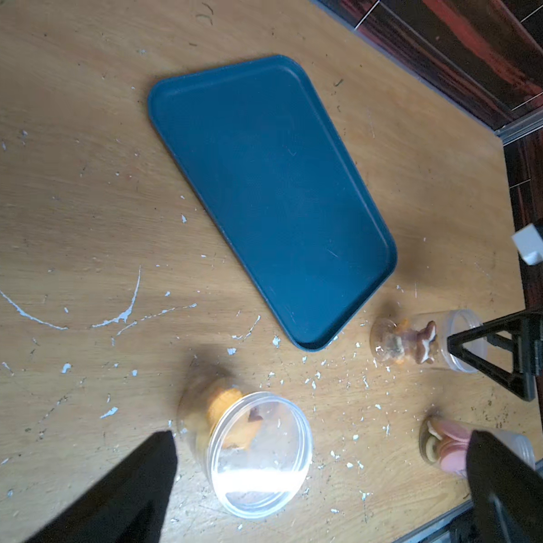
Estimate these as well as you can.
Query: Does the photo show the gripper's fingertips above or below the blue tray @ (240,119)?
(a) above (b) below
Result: b
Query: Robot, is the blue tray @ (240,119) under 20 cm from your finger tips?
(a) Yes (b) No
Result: b
